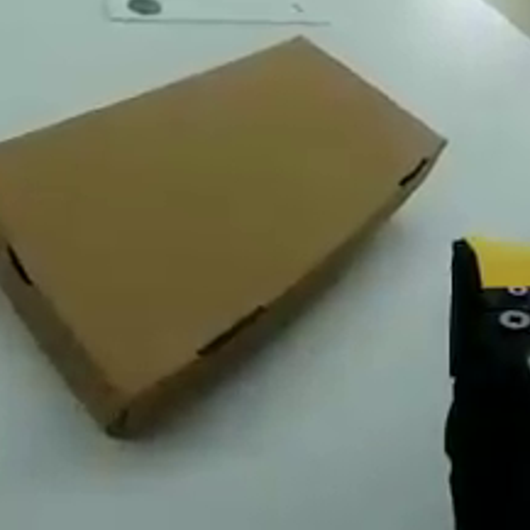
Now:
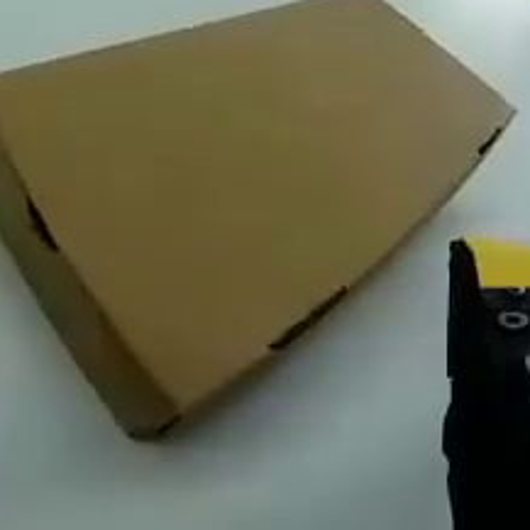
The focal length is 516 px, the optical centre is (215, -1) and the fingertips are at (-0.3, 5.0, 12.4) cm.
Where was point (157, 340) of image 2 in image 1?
[114, 351]
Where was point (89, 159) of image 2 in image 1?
[58, 215]
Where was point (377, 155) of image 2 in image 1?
[304, 193]
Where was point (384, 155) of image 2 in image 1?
[311, 192]
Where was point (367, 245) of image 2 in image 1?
[291, 269]
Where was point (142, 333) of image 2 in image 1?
[102, 347]
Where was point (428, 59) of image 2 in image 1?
[364, 102]
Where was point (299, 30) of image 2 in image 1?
[250, 85]
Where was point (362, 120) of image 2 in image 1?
[293, 164]
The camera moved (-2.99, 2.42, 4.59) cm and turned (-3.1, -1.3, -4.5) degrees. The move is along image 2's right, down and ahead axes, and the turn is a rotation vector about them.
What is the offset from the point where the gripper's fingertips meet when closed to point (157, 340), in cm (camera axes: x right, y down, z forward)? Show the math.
In image 1: (114, 351)
Lens distortion: too large to triangulate
Estimated depth ≈ 13.6 cm
Right of the camera ≈ -1.8 cm
Down from the camera ≈ 10.7 cm
Offset = (right, down, depth) − fingertips = (-1.8, 10.7, 13.6) − (-0.3, 5.0, 12.4) = (-1.5, 5.7, 1.2) cm
Between the fingers? no
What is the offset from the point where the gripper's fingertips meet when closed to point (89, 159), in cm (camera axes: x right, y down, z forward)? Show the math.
In image 1: (58, 215)
Lens distortion: too large to triangulate
Estimated depth ≈ 18.9 cm
Right of the camera ≈ -4.9 cm
Down from the camera ≈ 6.2 cm
Offset = (right, down, depth) − fingertips = (-4.9, 6.2, 18.9) − (-0.3, 5.0, 12.4) = (-4.6, 1.2, 6.5) cm
Between the fingers? no
